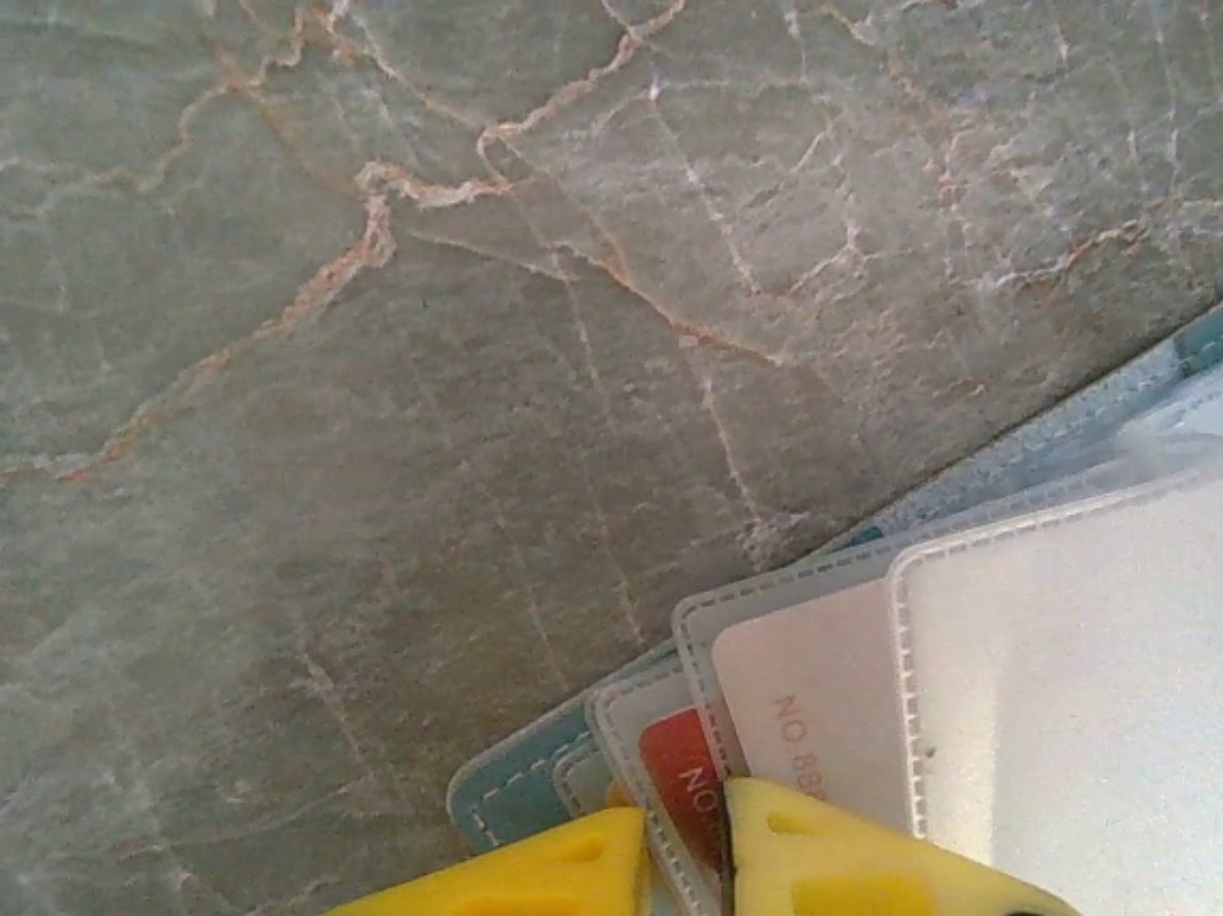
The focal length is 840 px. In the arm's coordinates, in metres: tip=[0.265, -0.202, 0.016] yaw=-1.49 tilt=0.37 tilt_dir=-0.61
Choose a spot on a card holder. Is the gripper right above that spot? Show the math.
Card holder: pixel (498, 799)
Going straight down, the gripper lands at: (676, 809)
Error right in the image ≈ -0.020 m
Error up in the image ≈ 0.002 m
Image right, in the arm's axes = (cos(yaw), sin(yaw)) = (cos(-1.49), sin(-1.49)) = (0.081, -0.997)
Image up, in the arm's axes = (-sin(yaw), cos(yaw)) = (0.997, 0.081)
Move = error right × image right + error up × image up = -0.020 × (0.081, -0.997) + 0.002 × (0.997, 0.081) = (0.000, 0.020) m
New position = tip + move = (0.265, -0.202) + (0.000, 0.020) = (0.265, -0.182) m
Distance to move = √(0.000² + 0.020²) = 0.02000 m
Lined up (within 0.02 m)? 0.02000 ≥ 0.02, so no
